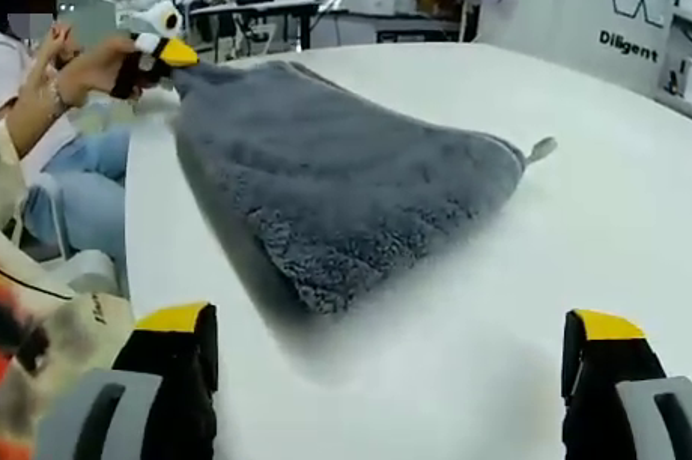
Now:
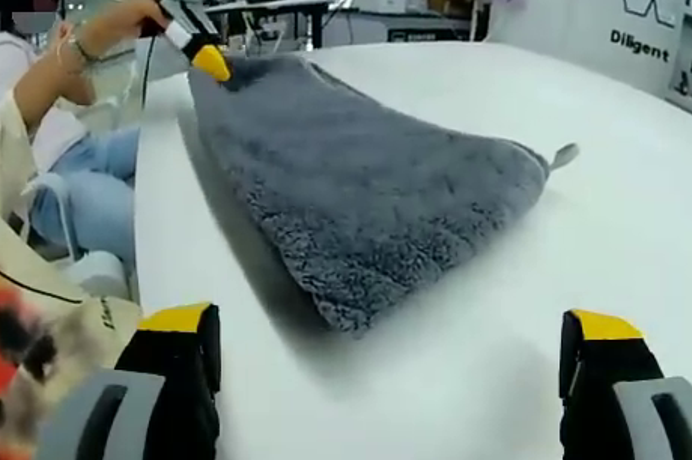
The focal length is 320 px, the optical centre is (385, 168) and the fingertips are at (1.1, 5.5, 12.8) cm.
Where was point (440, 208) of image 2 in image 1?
[415, 198]
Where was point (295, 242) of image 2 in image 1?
[277, 232]
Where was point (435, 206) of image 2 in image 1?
[411, 196]
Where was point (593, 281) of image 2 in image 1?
[572, 273]
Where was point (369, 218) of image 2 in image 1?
[347, 208]
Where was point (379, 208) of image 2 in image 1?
[357, 199]
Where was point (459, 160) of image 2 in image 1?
[436, 152]
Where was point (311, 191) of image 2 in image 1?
[293, 185]
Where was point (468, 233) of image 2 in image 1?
[442, 222]
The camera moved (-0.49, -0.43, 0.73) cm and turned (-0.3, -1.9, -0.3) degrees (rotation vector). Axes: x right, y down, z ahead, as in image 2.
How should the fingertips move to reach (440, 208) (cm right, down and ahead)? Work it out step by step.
Match in image 1: (415, 198)
Lens distortion: too large to triangulate
Depth ≈ 15.6 cm
Right of the camera = (x - centre x) · depth / focal length = (440 - 385) · 15.6 / 320 = 2.7 cm
Down from the camera = (y - centre y) · depth / focal length = (208 - 168) · 15.6 / 320 = 1.9 cm
From the fingertips = (right, down, depth) - fingertips = (2.7, 1.9, 15.6) - (1.1, 5.5, 12.8) = (1.6, -3.6, 2.8) cm
Between the fingers? no
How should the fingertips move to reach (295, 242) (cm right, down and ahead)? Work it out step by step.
Match in image 1: (277, 232)
Lens distortion: small
With the camera's turn undone = (277, 232) rotated by (0.3, 1.9, 0.3) degrees = (288, 229)
Parallax in y = 229 - 242 = -13 px
Pixels from centre = 229 - 168 = 61 px
Depth = (focal length · move down - pixels from centre · move ahead) / parallax = (320 · (-0.43) - 61 · 0.73) / (-13) = (-137.6 - 44.53) / (-13) = -182.13 / (-13) = 14.0 cm
Right of the camera ≈ -4.1 cm
Down from the camera ≈ 3.4 cm
From the fingertips = (right, down, depth) - fingertips = (-4.1, 3.4, 14.0) - (1.1, 5.5, 12.8) = (-5.2, -2.1, 1.2) cm
Between the fingers? no
